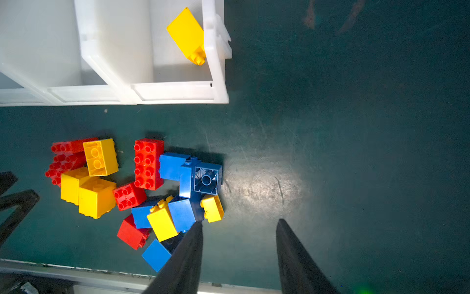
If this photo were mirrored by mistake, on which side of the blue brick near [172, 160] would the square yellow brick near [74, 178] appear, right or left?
right
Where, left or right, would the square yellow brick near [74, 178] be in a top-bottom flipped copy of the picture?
left
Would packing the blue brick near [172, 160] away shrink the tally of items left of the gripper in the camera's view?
yes
